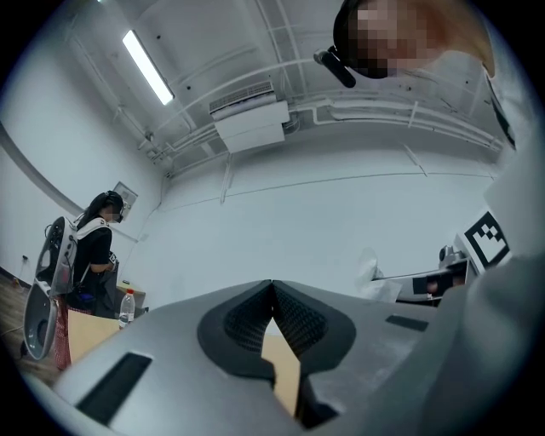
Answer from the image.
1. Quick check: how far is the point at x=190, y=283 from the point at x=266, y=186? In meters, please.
1.41 m
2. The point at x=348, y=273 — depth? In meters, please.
0.85 m
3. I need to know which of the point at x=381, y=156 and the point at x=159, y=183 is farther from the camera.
the point at x=159, y=183
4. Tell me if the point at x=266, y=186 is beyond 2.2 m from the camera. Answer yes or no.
no
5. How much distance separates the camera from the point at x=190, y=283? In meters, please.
1.15 m
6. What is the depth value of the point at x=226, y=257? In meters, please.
1.20 m
